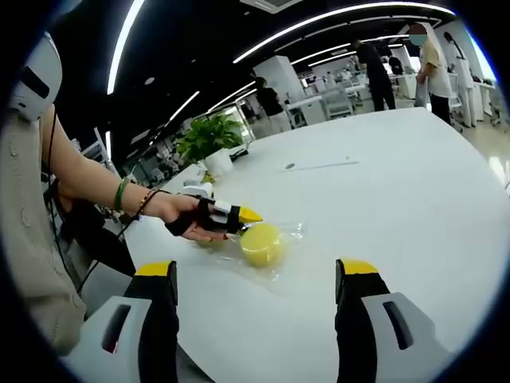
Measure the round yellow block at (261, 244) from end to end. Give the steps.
Actual span ~ 6.9 cm
Edge pixels: (243, 252), (279, 237)
Span in the image = sqrt((279 - 243)**2 + (252 - 237)**2) = 39 px
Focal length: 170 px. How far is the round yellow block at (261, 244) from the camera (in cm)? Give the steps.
Distance from the camera = focal length * actual span / span in the image = 170 * 6.9 / 39 = 30.1 cm
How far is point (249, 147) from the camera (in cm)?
123.9
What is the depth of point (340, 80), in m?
4.392
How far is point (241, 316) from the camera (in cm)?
20.4
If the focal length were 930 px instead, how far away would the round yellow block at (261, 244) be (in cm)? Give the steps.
Distance from the camera = focal length * actual span / span in the image = 930 * 6.9 / 39 = 164.5 cm
